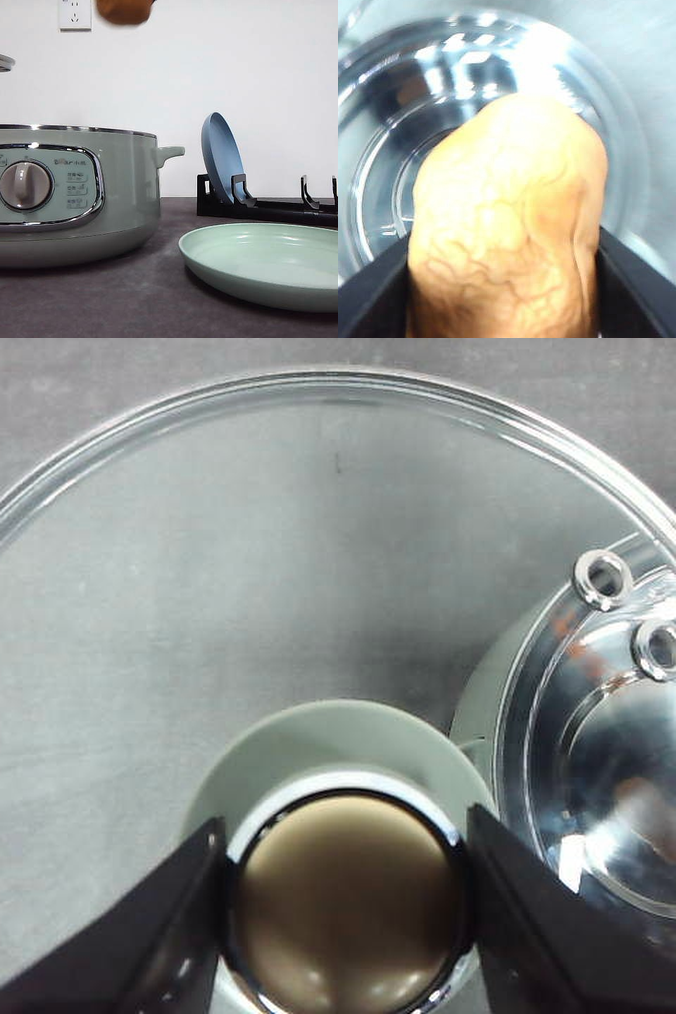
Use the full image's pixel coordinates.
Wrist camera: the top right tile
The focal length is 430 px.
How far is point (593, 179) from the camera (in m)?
0.108
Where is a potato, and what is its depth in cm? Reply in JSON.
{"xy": [509, 215], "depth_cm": 9.5}
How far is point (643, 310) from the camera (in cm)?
8.1
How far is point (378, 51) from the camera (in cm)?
32.1
